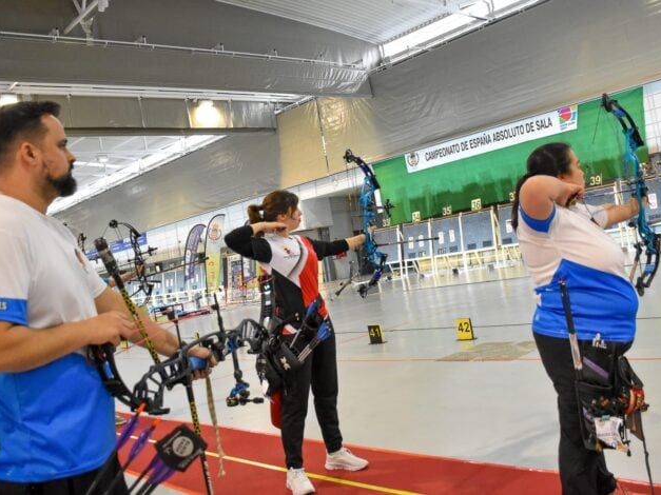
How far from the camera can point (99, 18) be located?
8531 millimetres

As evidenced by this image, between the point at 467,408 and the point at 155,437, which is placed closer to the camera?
the point at 467,408

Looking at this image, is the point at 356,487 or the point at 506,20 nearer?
the point at 356,487

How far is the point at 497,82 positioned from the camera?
11380 mm

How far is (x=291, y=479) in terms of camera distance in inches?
96.1

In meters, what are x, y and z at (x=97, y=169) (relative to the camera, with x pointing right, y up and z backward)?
(-7.79, 2.63, -19.33)

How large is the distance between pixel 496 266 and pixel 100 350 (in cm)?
1246

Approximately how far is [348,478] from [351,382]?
6.21 feet

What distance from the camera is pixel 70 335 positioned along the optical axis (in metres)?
1.02

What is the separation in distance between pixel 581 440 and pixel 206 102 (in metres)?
12.3

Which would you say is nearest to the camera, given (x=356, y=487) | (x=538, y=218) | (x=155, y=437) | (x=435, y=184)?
(x=538, y=218)

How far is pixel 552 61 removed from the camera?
34.9 feet

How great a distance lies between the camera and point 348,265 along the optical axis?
60.1 feet

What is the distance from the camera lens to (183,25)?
375 inches

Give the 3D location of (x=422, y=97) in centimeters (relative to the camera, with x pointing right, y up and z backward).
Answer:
(201, 328, -1249)

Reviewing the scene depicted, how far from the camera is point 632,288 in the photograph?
1.68 metres

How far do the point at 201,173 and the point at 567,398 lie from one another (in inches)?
674

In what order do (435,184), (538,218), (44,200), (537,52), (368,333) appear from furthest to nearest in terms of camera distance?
(435,184) > (537,52) > (368,333) > (538,218) > (44,200)

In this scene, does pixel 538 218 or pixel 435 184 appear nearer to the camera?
pixel 538 218

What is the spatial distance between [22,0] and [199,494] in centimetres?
782

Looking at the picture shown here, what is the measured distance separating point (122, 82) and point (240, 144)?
26.6 feet

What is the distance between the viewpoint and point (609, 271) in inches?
63.6

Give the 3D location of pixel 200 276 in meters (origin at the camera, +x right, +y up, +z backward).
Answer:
(-4.18, -0.94, -18.59)
